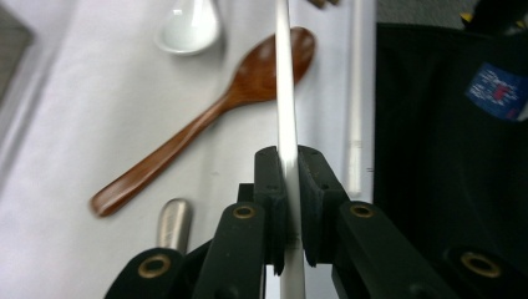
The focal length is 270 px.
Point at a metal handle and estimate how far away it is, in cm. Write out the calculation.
Pixel: (172, 221)
Endpoints: (158, 222), (190, 227)
Apparent size = sqrt((190 - 158)^2 + (227 - 222)^2) = 32 px
Real size: about 2.0 cm
Depth = focal length * real size / apparent size = 270 * 2.0 / 32 = 16.9 cm
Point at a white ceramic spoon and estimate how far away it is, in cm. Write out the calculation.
Pixel: (187, 29)
Endpoints: (161, 28), (221, 28)
Apparent size = 221 - 161 = 60 px
Real size: about 4.3 cm
Depth = focal length * real size / apparent size = 270 * 4.3 / 60 = 19.4 cm
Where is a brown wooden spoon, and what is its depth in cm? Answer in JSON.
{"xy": [206, 117], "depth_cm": 17.6}
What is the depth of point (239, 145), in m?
0.18
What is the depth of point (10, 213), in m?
0.17
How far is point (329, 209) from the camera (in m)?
0.07
